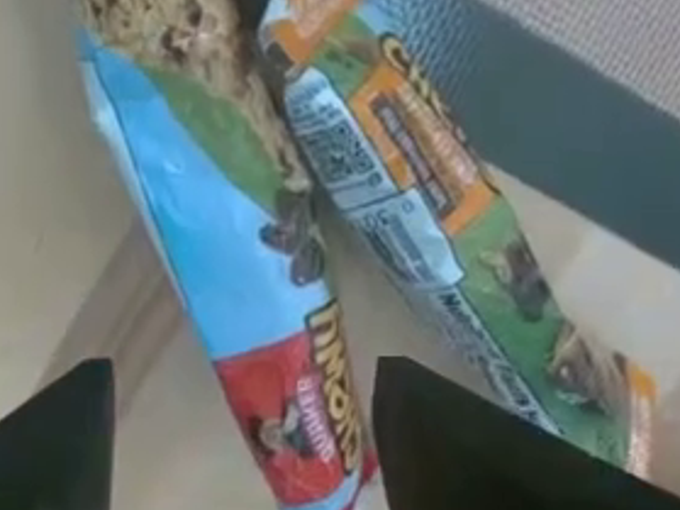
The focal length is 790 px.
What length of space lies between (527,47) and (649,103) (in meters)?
0.032

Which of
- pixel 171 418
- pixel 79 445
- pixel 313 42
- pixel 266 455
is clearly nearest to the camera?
pixel 79 445

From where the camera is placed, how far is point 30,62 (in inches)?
5.46

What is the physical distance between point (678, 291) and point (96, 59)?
14.4 cm

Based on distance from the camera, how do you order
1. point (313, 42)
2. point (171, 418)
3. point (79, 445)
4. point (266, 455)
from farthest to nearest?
point (171, 418) > point (266, 455) > point (313, 42) > point (79, 445)

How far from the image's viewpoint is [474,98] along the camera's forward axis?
17.0 cm

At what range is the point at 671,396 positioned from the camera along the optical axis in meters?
0.210

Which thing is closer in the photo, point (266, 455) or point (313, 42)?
point (313, 42)

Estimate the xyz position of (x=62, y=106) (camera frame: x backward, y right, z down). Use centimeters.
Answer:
(-14.3, -5.2, -2.8)

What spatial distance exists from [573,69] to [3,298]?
125mm

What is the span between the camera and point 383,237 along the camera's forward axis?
0.137 meters

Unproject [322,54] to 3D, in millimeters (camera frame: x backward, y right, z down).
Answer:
(-125, -3, -31)

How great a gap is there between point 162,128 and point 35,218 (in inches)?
1.54

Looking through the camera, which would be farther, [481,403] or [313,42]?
[313,42]

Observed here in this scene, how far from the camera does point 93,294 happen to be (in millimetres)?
156

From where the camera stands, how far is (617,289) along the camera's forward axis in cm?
19.6

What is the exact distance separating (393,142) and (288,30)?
0.024 metres

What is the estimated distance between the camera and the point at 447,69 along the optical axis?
16.6 cm

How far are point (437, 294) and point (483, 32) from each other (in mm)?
58

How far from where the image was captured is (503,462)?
7.9cm

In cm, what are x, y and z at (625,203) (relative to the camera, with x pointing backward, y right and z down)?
(-19.0, 6.0, -1.1)

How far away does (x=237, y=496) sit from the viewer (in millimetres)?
180
